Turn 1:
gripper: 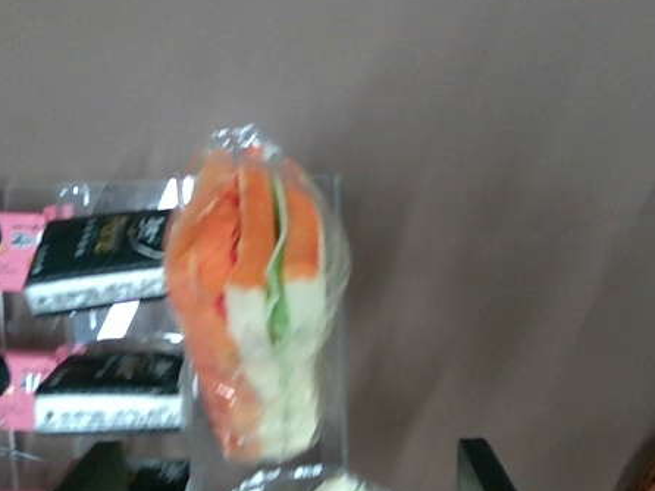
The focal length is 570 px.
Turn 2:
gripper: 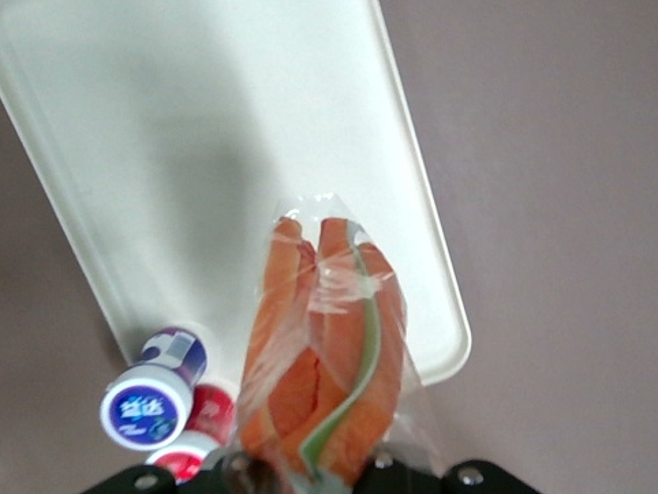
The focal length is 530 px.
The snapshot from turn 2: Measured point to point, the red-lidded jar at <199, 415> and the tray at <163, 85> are 24.6 centimetres apart.
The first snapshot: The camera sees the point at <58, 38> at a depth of 40.3 centimetres.
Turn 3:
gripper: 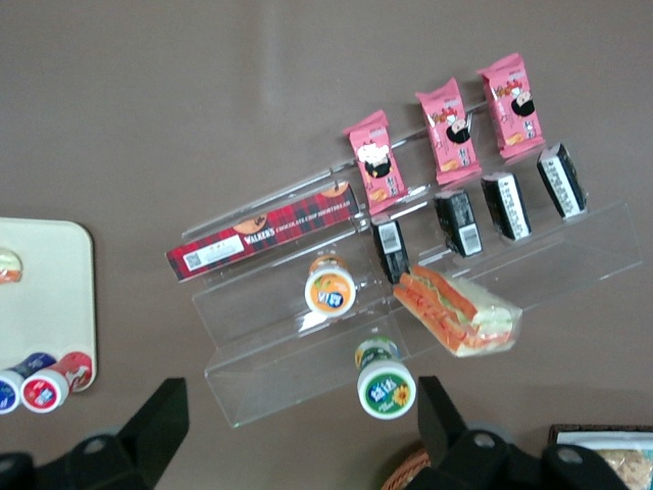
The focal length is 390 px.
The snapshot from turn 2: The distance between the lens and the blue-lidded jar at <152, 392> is 35.4 centimetres.
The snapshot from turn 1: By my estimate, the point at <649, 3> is 42.3 centimetres from the camera.
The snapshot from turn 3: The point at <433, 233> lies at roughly 58.2 centimetres from the camera.
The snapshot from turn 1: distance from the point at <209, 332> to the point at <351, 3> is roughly 30.8 centimetres
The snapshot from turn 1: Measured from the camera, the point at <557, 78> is 42.4 centimetres away.
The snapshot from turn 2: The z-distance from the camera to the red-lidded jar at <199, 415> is 40.7 centimetres.
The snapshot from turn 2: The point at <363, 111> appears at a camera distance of 38.7 centimetres.
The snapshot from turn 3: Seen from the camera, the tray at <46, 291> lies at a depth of 59.3 centimetres.
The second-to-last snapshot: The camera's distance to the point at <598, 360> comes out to 44.9 centimetres.
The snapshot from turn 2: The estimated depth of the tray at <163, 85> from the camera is 38.0 centimetres.
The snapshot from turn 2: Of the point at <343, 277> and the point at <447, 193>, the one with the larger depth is the point at <447, 193>.
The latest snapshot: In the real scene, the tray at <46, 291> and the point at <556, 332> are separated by 79.2 centimetres, point to point.
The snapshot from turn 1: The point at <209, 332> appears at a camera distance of 19.0 centimetres.
